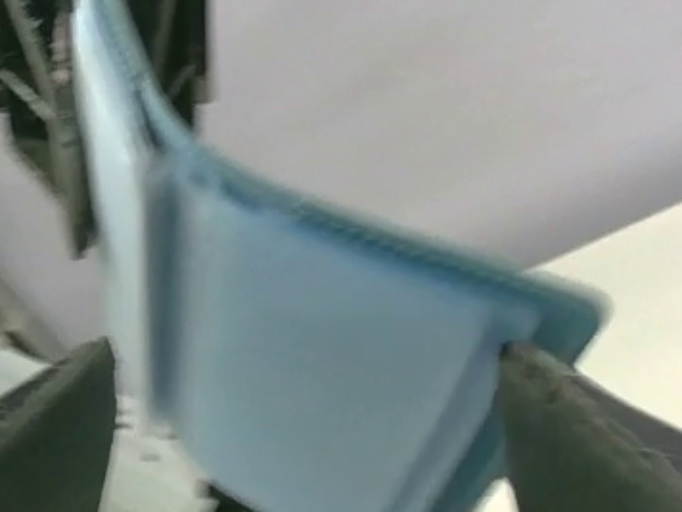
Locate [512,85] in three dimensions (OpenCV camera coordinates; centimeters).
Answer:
(14.5, -14.5, 71.0)

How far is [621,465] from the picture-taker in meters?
0.091

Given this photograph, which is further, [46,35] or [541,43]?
[541,43]

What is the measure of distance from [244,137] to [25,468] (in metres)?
0.646

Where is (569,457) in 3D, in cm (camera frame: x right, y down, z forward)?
(3.0, 2.6, 10.9)

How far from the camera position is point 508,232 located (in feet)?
2.584

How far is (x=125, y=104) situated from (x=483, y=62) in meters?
0.577

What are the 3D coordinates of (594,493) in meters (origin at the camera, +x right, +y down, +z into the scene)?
(0.030, 0.028, 0.099)

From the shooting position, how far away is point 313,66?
0.699 m

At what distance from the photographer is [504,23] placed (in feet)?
2.239

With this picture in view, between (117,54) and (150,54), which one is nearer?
(117,54)

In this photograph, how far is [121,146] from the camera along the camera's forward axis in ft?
0.529

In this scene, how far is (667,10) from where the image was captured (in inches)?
26.74

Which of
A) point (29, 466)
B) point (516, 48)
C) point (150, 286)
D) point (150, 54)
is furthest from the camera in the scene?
point (516, 48)

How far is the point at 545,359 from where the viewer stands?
0.130m

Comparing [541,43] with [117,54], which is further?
[541,43]

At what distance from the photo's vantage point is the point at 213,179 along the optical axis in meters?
0.148

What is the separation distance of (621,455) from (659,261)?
632 mm

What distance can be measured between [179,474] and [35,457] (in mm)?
394

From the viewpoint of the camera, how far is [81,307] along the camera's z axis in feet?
2.684

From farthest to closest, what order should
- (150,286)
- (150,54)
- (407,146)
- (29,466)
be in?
(407,146)
(150,54)
(150,286)
(29,466)

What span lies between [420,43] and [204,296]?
1.861 feet

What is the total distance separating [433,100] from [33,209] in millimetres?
380
